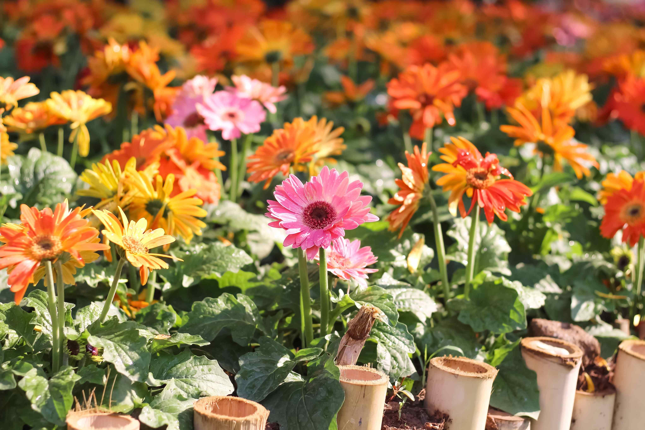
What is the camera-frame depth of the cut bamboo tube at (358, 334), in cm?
131.0
